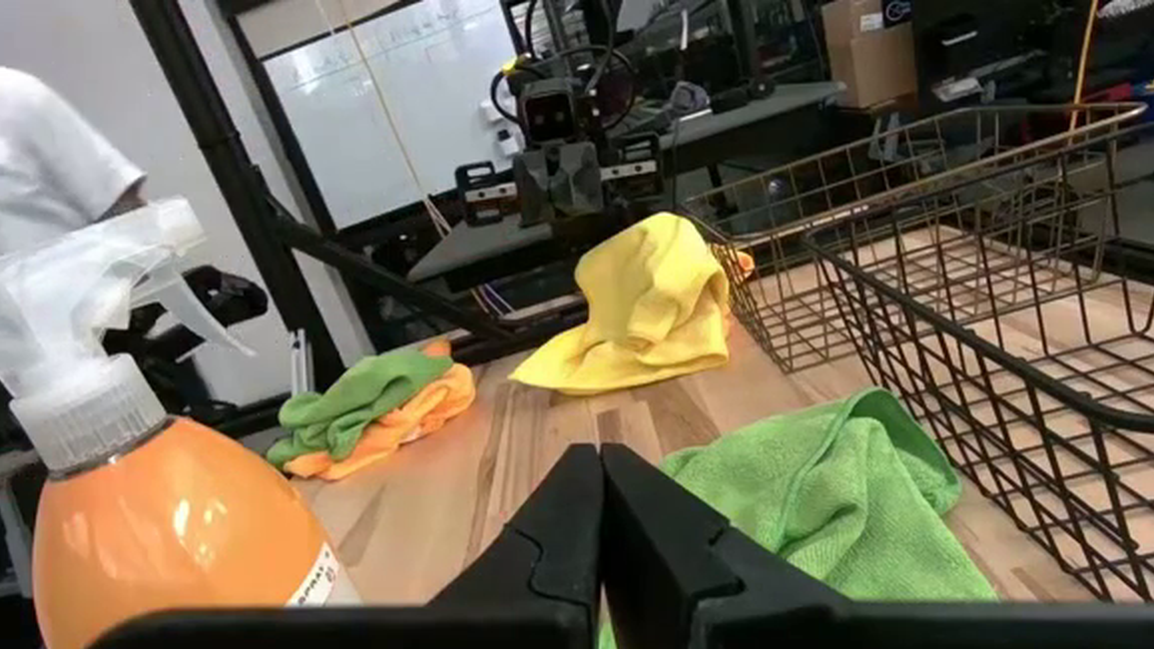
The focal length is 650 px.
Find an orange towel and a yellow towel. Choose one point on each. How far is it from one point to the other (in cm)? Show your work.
Orange towel: at (444, 398), depth ≈ 64.3 cm
Yellow towel: at (647, 338), depth ≈ 59.1 cm
Offset in the image plane ≈ 20.1 cm
Depth offset = 64.3 − 59.1 = 5.2 cm
Total distance = √(offset in the image plane² + depth offset²) = √(20.1² + 5.2²) = 20.8 cm
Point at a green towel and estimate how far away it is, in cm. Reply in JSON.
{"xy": [831, 480], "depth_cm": 32.8}
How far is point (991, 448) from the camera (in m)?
0.364
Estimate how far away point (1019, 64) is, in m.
2.106
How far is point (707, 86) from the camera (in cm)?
147.8
